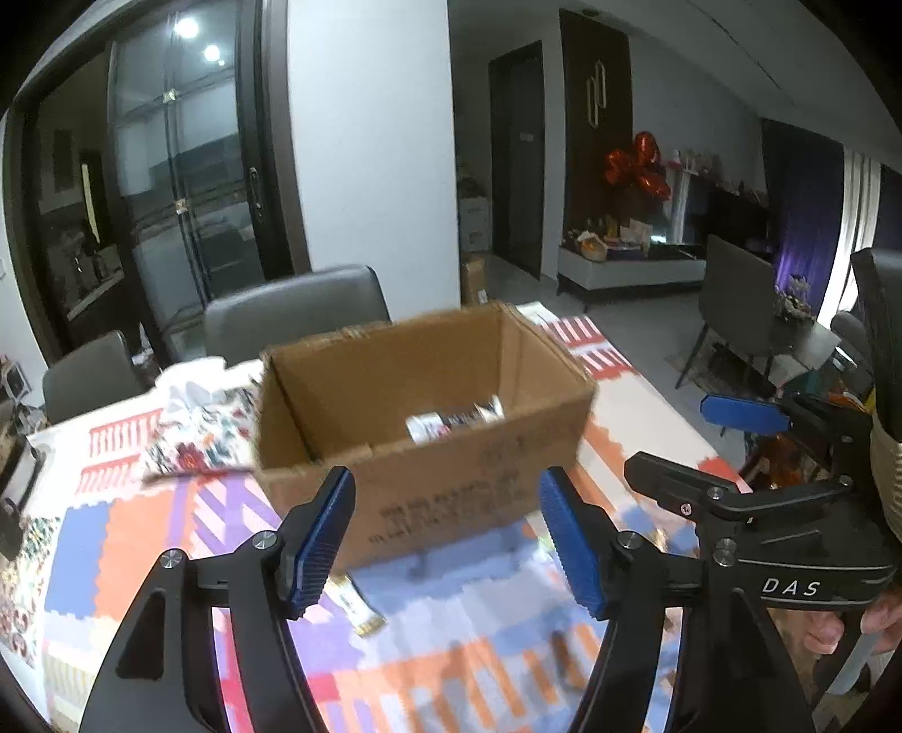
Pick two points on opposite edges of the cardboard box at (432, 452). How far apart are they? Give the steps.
True size ≈ 20.0 cm
Opposite edges: (395, 323), (458, 539)
Apparent size = √((458 - 395)² + (539 - 323)²) = 225 px
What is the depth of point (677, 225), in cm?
243.1
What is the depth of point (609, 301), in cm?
241.5
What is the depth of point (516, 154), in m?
2.61
